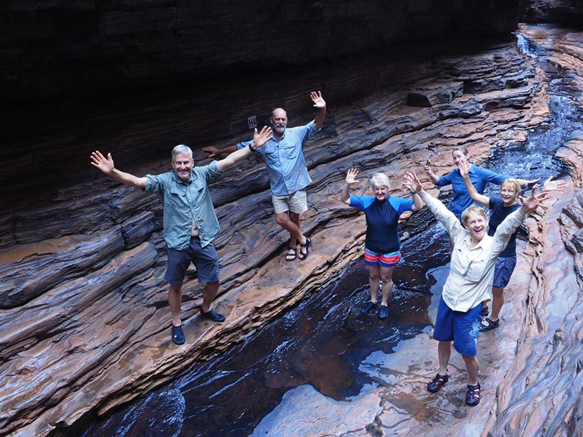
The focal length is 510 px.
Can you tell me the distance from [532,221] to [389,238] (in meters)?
3.22

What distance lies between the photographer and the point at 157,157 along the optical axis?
6.95 m

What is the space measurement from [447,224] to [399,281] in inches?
88.5

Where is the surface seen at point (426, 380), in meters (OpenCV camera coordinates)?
(1.25, 1.50, 4.67)

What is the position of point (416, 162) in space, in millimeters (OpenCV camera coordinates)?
(2296, -1029, 9280)

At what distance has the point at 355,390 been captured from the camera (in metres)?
4.75

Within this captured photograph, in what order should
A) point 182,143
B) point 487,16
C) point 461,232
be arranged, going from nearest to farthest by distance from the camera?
point 461,232 < point 182,143 < point 487,16

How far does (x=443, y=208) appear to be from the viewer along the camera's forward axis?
4.26 metres

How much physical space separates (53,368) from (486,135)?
9.33m

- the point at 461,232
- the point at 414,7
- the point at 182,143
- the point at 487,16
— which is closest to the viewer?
the point at 461,232

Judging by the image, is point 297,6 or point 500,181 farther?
point 297,6

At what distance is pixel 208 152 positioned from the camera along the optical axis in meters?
7.19

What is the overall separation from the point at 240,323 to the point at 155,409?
4.11ft

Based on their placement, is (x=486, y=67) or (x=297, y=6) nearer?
(x=297, y=6)

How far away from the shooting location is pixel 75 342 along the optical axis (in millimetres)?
5188

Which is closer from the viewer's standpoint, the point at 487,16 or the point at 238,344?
the point at 238,344

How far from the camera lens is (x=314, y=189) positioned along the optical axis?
8016mm

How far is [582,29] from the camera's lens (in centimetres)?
2049

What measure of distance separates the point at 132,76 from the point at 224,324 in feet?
11.2

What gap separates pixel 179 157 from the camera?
4774mm

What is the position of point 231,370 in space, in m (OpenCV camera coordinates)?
(-0.63, 1.58, 5.36)

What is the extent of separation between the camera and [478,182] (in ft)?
17.5

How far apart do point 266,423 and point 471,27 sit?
1277cm
